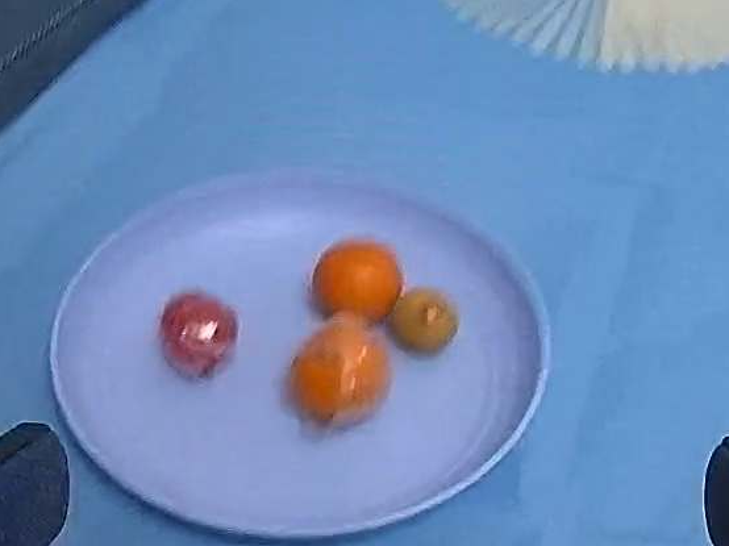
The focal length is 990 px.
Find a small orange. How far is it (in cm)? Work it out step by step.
Position in the image: (355, 278)
Opposite edges: (313, 270), (402, 288)
Apparent span = √((402 − 313)² + (288 − 270)²) = 91 px
True span ≈ 3.9 cm
Distance from the camera = focal length × true span ÷ apparent span = 990 × 3.9 ÷ 91 = 42.4 cm
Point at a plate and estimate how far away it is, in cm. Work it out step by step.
Position in the image: (224, 455)
Opposite edges: (50, 355), (546, 355)
Apparent span = 546 − 50 = 496 px
True span ≈ 19.9 cm
Distance from the camera = focal length × true span ÷ apparent span = 990 × 19.9 ÷ 496 = 39.7 cm
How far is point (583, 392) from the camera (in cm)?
40.1
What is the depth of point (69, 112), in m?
0.537
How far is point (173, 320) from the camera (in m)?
0.390
